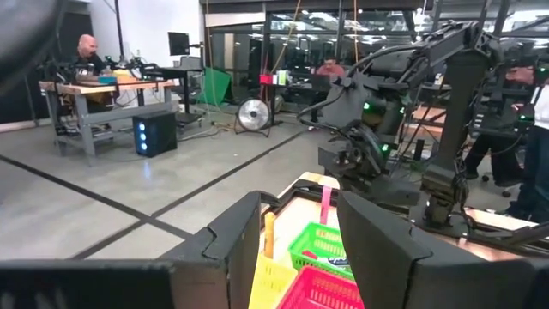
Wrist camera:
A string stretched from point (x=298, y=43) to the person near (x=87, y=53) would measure 3.09 meters.
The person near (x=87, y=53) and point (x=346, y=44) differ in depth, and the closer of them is the person near (x=87, y=53).
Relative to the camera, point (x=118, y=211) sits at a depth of 2.24 meters.
